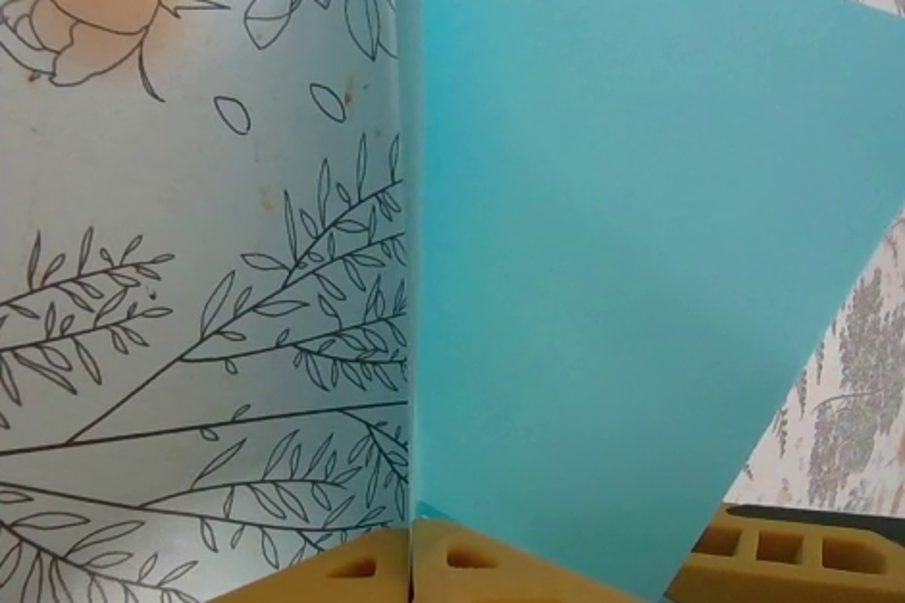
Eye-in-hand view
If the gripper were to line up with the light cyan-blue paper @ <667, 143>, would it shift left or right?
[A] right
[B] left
[A]
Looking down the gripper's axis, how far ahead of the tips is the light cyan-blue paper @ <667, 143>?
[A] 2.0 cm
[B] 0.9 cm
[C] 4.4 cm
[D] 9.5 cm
[C]
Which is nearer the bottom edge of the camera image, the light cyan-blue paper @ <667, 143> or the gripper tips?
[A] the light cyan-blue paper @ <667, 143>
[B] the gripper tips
[B]
